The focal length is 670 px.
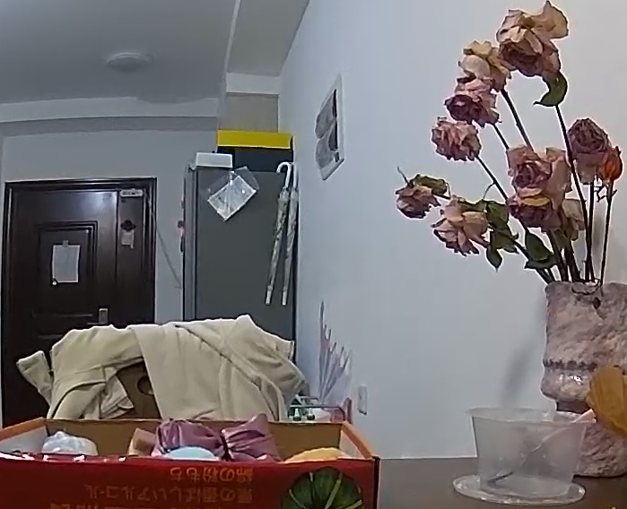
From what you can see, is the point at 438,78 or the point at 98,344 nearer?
the point at 98,344

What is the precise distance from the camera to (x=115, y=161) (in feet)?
16.086

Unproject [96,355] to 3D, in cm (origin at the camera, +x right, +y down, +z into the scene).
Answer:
(-44.3, 19.8, 130.2)

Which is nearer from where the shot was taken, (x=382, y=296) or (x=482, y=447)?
(x=482, y=447)

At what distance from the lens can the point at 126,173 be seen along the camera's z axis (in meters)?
4.916

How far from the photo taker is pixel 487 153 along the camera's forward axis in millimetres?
1311

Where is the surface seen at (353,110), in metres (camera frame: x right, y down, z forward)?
(0.149, -0.518, 2.347)

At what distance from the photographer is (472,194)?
1.384 m

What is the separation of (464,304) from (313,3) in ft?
6.887

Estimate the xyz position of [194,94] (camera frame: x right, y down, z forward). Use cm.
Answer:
(-81.8, -117.6, 467.2)

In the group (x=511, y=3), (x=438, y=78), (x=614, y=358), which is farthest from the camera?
(x=438, y=78)

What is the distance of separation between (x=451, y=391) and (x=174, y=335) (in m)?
0.608

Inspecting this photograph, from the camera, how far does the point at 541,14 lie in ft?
2.105

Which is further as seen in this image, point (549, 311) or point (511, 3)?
point (511, 3)

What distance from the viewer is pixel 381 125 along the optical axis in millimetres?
2021

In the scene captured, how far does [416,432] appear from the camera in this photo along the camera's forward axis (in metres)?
1.612

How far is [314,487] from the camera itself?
0.439 metres

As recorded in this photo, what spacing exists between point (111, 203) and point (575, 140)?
4.542 m

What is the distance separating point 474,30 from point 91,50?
124.55 inches

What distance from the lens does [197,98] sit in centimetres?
475.8

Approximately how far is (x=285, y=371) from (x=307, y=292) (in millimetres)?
1764

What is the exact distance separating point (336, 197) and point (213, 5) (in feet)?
5.209

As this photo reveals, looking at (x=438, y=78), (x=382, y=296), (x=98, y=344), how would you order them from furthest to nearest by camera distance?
(x=382, y=296)
(x=438, y=78)
(x=98, y=344)
